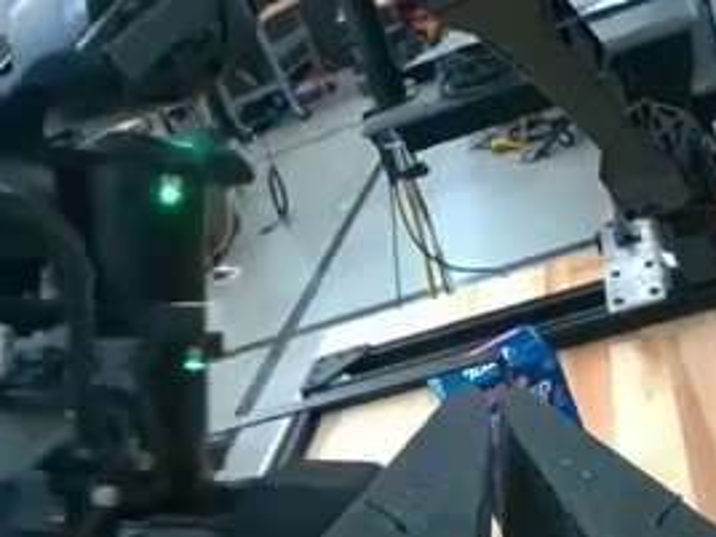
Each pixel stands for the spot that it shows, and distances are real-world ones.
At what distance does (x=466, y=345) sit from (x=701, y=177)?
26.2 centimetres

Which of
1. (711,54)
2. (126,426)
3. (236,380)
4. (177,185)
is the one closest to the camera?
(126,426)

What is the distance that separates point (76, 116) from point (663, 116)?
470mm

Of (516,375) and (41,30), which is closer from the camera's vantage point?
(41,30)

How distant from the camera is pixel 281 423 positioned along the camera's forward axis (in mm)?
800

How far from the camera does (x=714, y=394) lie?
0.589 m

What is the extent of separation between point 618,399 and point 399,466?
591 mm

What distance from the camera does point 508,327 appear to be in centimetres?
78.9

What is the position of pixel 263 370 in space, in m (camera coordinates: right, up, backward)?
(-0.351, -0.381, -3.272)

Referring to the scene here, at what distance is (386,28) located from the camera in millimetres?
1204

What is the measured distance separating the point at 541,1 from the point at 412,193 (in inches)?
33.61

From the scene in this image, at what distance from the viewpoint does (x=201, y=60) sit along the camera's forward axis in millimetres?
301

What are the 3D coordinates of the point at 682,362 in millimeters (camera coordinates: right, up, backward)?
(247, -71, -642)

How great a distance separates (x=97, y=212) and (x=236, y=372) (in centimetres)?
308.3

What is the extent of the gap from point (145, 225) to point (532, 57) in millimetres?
322

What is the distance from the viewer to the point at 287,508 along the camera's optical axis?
26.6cm

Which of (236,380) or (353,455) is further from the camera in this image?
(236,380)

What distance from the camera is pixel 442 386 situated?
50.6 centimetres

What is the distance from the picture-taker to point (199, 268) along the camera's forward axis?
0.305m

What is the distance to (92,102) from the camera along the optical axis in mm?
281

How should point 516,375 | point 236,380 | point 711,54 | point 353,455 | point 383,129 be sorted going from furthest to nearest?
point 236,380
point 383,129
point 711,54
point 353,455
point 516,375

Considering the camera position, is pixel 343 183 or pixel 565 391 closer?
pixel 565 391

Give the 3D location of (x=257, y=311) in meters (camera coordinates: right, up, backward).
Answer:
(-0.439, -0.191, -3.886)
